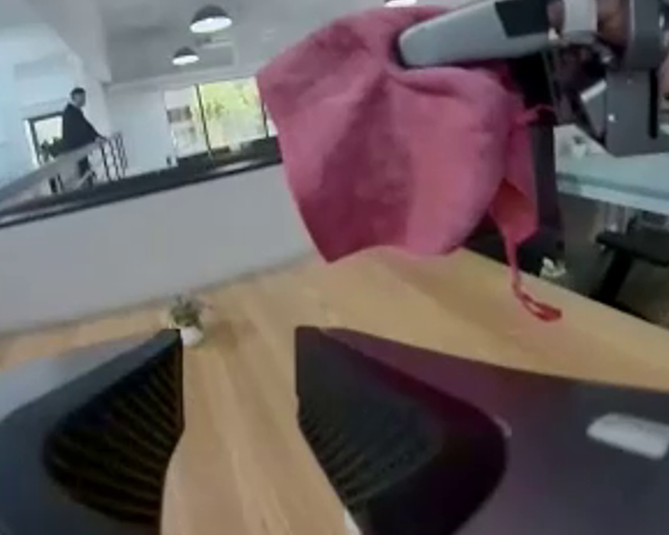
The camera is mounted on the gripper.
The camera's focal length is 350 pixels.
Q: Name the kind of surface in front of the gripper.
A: a light wooden tabletop
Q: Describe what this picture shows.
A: A robot arm holds up a reddish-pink cloth item with a drawstring above a wooden table with a small potted plant, while the dark jaws of another gripper are open in the foreground and a person stands by a railing in the background.
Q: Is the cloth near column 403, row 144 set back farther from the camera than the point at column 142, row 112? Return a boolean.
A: False
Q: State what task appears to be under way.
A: A robot seems to be lifting or handling a reddish-pink cloth item above a table.
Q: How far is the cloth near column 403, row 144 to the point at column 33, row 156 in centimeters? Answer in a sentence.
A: I get 529.8 cm.
